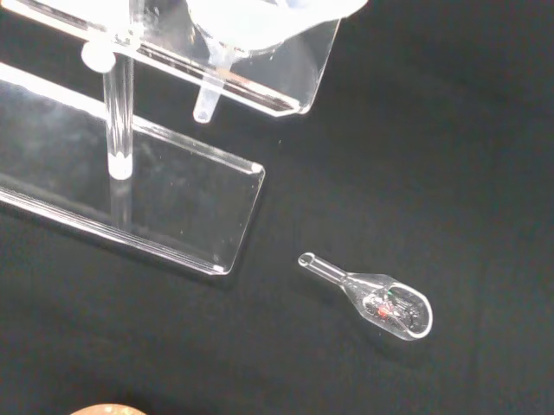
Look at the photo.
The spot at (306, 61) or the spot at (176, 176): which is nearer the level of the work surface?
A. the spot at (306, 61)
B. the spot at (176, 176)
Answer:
B. the spot at (176, 176)
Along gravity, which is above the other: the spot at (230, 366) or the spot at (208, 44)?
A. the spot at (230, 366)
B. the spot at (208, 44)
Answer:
B. the spot at (208, 44)
